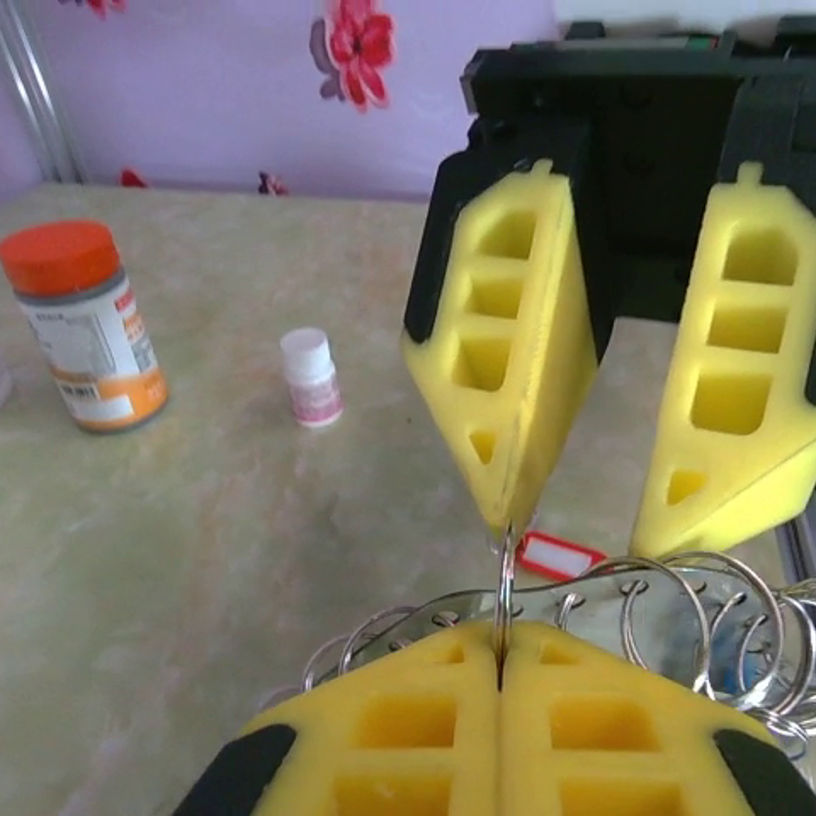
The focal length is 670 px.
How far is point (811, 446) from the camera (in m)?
0.10
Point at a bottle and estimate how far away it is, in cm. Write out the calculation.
Pixel: (82, 323)
Opposite edges: (46, 224), (123, 429)
Span in the image = √((123 - 46)² + (429 - 224)²) = 219 px
Physical span ≈ 11.6 cm
Depth = focal length × physical span / span in the image = 670 × 11.6 / 219 = 35.5 cm
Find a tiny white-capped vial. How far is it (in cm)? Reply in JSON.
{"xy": [310, 374], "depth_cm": 36.8}
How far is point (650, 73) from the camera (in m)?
0.12
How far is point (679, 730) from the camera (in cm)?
6.4
